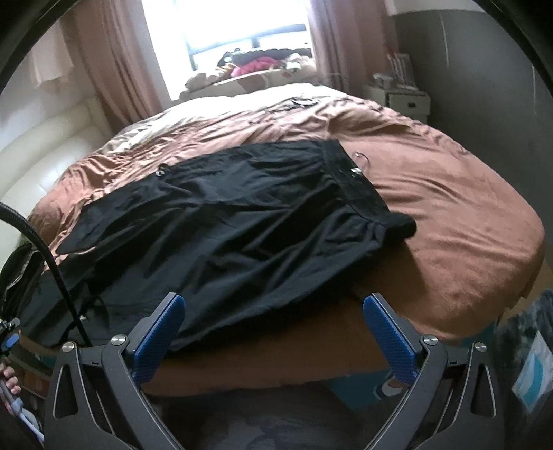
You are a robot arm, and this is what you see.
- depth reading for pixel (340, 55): 113.5 cm.
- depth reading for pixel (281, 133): 55.0 cm.
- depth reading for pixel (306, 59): 128.8 cm.
